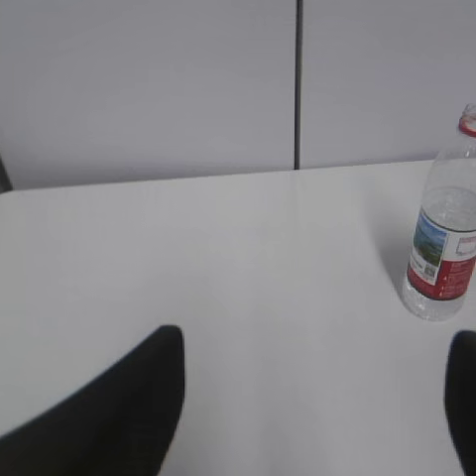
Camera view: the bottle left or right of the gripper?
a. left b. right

b

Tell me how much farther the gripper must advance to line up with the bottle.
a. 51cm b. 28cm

b

